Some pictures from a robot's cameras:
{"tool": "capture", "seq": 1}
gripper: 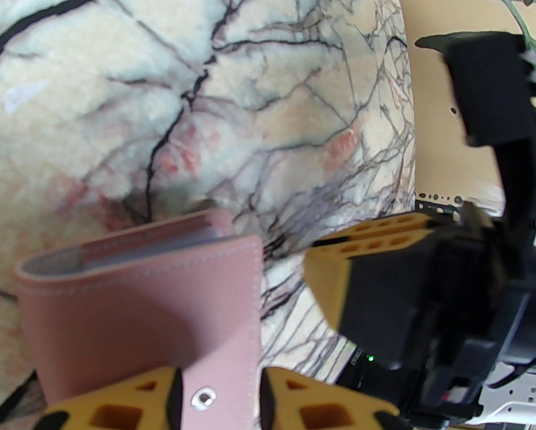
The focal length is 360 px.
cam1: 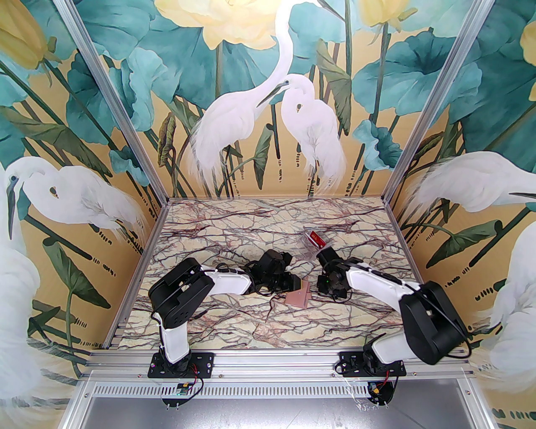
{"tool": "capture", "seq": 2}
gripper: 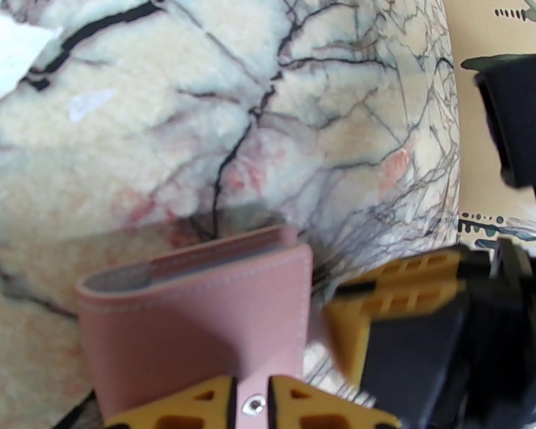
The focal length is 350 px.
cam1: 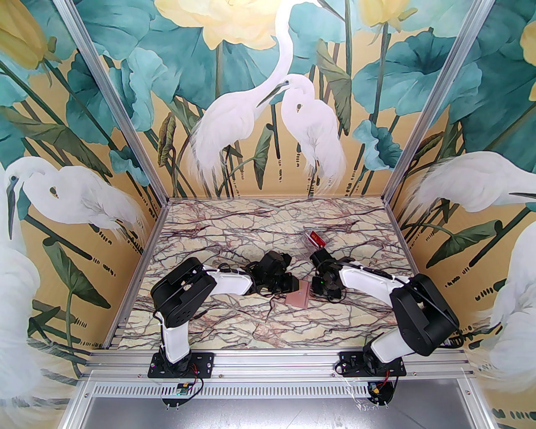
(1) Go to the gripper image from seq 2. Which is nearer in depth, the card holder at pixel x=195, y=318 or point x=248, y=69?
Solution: card holder at pixel x=195, y=318
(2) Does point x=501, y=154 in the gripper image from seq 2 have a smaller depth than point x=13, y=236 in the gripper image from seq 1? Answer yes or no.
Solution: no
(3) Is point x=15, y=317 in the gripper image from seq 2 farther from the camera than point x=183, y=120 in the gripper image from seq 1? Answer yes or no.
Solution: no
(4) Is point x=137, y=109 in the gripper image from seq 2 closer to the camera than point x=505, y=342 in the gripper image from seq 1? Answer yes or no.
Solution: yes
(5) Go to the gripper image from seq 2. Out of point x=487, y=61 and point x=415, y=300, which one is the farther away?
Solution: point x=487, y=61
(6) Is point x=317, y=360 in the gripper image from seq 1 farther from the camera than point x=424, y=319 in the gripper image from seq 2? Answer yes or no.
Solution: yes
